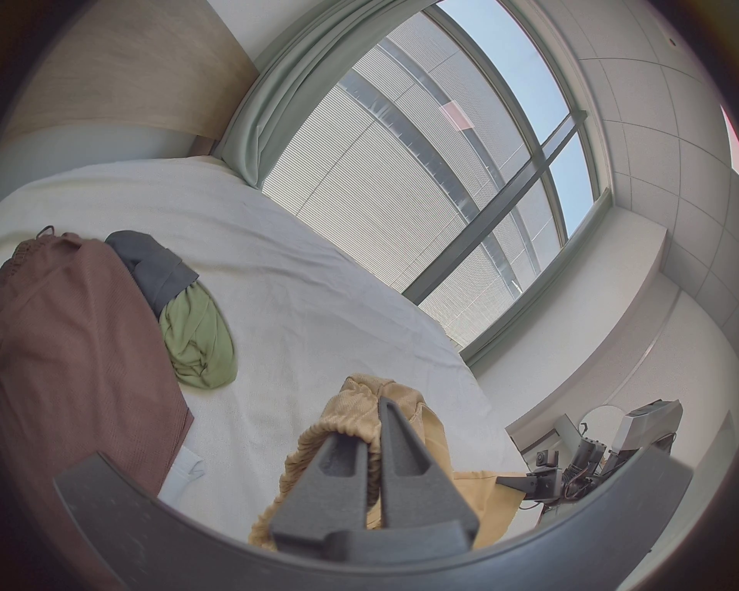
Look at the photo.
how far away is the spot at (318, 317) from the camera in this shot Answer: It's roughly 478 millimeters from the lens.
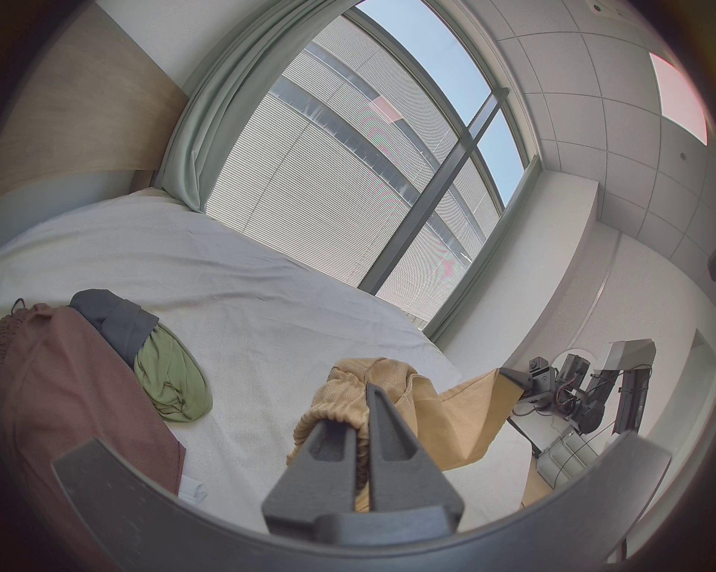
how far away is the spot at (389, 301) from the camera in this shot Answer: It's roughly 1690 millimeters from the lens.
